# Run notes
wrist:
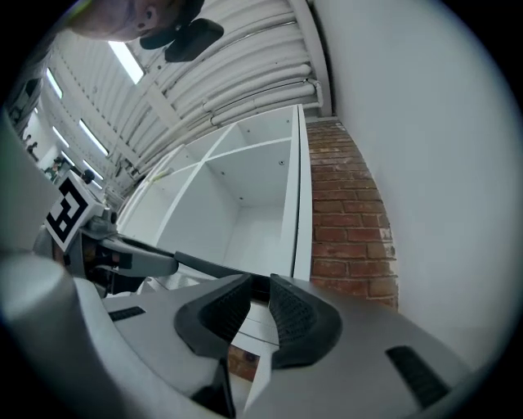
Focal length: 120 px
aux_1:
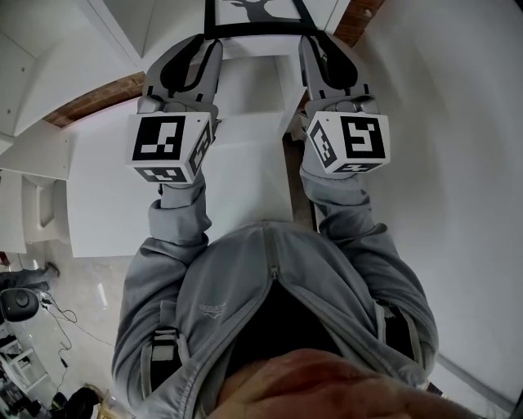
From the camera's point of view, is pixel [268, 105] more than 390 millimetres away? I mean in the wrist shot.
yes

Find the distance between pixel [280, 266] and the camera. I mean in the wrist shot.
119 millimetres

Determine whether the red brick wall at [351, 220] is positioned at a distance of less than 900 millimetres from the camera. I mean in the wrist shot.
yes

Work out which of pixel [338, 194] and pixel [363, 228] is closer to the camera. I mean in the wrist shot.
pixel [363, 228]

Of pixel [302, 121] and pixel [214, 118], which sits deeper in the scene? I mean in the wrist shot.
pixel [214, 118]

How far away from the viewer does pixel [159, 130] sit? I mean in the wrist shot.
1522 millimetres

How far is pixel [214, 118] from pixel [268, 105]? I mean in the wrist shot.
551 millimetres

